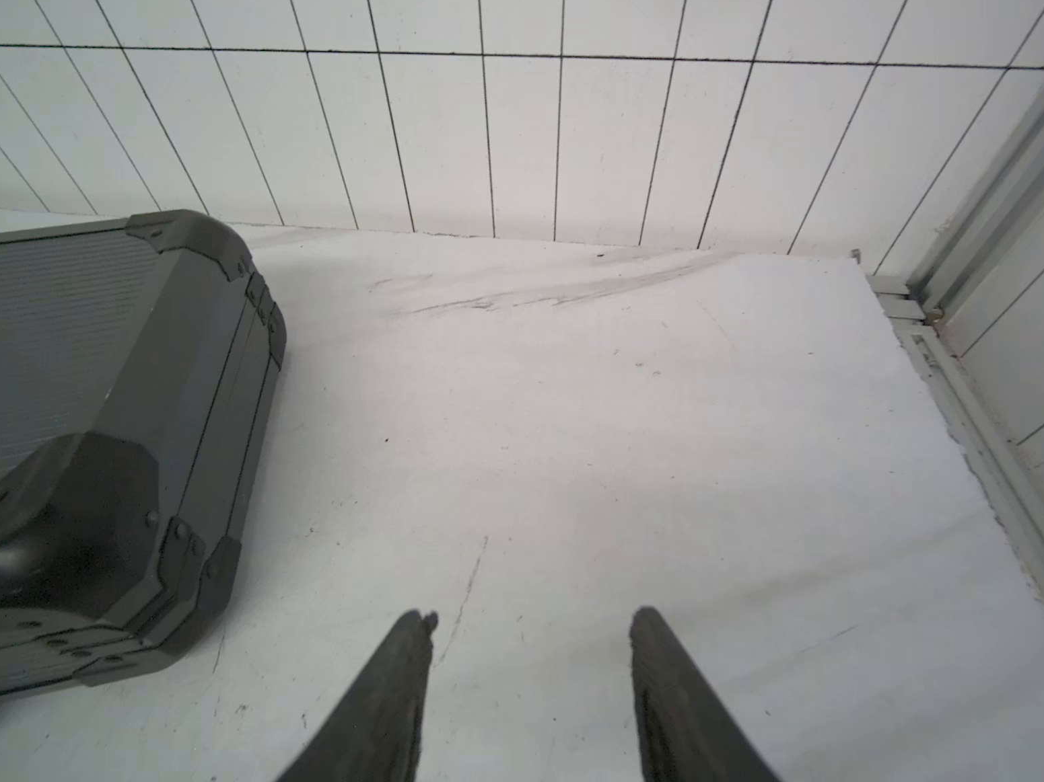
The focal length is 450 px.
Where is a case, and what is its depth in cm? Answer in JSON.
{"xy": [108, 520], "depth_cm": 14.8}
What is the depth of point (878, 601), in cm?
22.2
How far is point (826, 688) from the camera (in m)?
0.197
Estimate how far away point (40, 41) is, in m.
0.360
